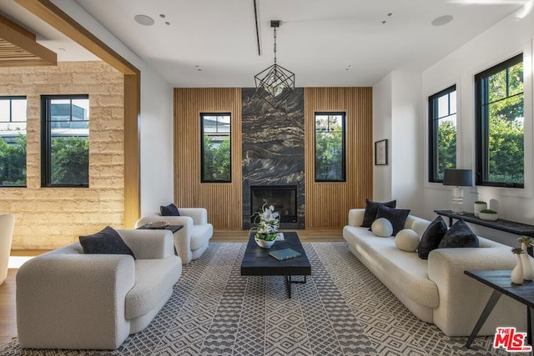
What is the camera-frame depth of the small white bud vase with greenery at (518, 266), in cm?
177.1
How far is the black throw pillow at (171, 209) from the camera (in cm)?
432.0
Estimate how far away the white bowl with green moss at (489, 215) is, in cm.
330.3
